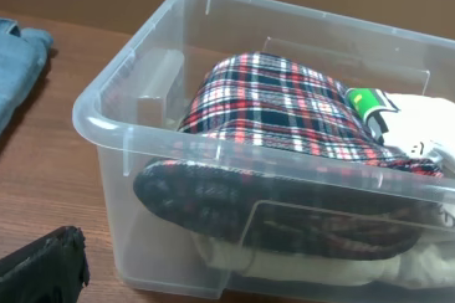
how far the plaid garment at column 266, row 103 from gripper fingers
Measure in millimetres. From the end effector fingertips to the plaid garment at column 266, row 103 it is 223 millimetres.
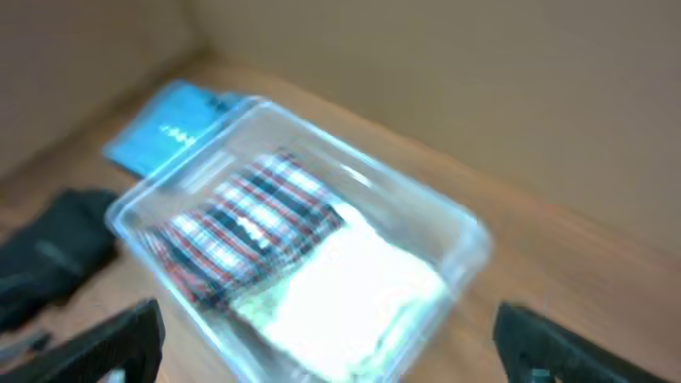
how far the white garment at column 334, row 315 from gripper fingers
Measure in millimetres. From the end effector fingertips to the white garment at column 334, row 315 it is 348 millimetres.
